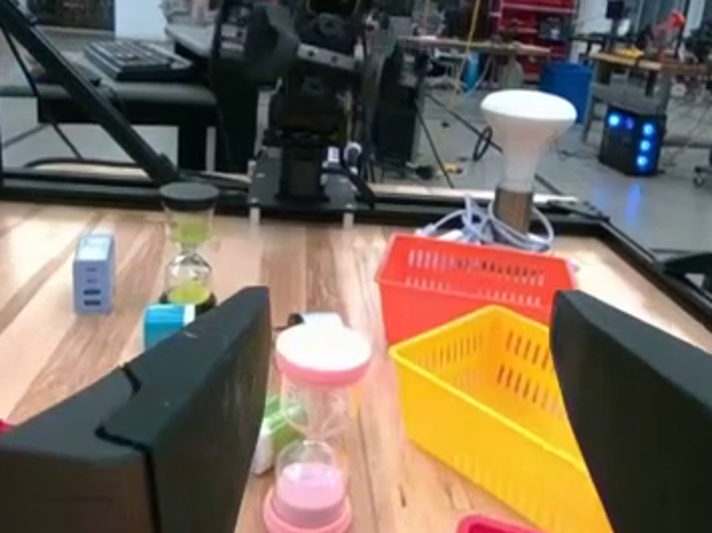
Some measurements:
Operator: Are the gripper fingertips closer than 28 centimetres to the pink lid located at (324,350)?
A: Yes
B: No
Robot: A
